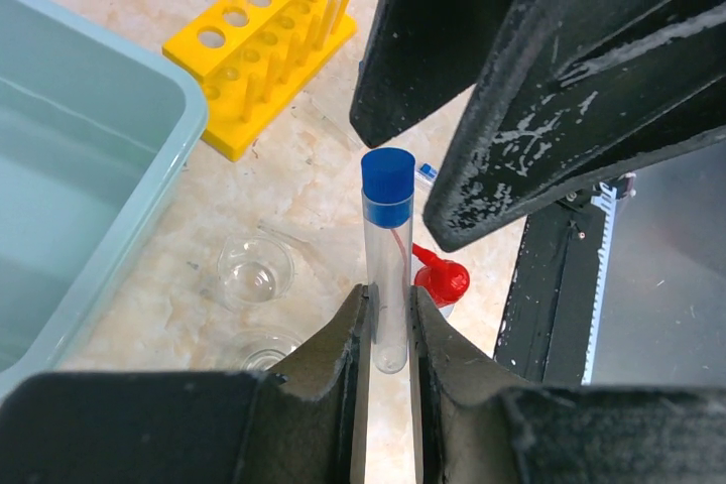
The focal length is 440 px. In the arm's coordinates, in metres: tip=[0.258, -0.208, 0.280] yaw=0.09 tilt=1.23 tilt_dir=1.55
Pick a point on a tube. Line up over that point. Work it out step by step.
Tube: at (387, 161)
Spot straight below the gripper: (390, 298)
Error right in the image ≈ -0.017 m
Error up in the image ≈ 0.021 m
Image right, in the arm's axes = (cos(yaw), sin(yaw)) = (cos(0.09), sin(0.09)) = (0.996, 0.090)
Image up, in the arm's axes = (-sin(yaw), cos(yaw)) = (-0.090, 0.996)
Move = error right × image right + error up × image up = -0.017 × (0.996, 0.090) + 0.021 × (-0.090, 0.996) = (-0.019, 0.019) m
Target = tip + move = (0.258, -0.208) + (-0.019, 0.019) = (0.239, -0.189) m
Length of the move = √((-0.019)² + 0.019²) = 0.027 m
Lined up to begin with (within 0.02 m)? 0.027 ≥ 0.02, so no
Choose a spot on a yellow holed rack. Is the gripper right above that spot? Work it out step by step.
Yellow holed rack: at (277, 40)
Spot straight below the gripper: (390, 298)
Error right in the image ≈ -0.050 m
Error up in the image ≈ 0.300 m
Image right, in the arm's axes = (cos(yaw), sin(yaw)) = (cos(0.09), sin(0.09)) = (0.996, 0.090)
Image up, in the arm's axes = (-sin(yaw), cos(yaw)) = (-0.090, 0.996)
Move = error right × image right + error up × image up = -0.050 × (0.996, 0.090) + 0.300 × (-0.090, 0.996) = (-0.077, 0.294) m
Target = tip + move = (0.258, -0.208) + (-0.077, 0.294) = (0.181, 0.086) m
Length of the move = √((-0.077)² + 0.294²) = 0.304 m
Lined up (within 0.02 m)? 0.304 ≥ 0.02, so no
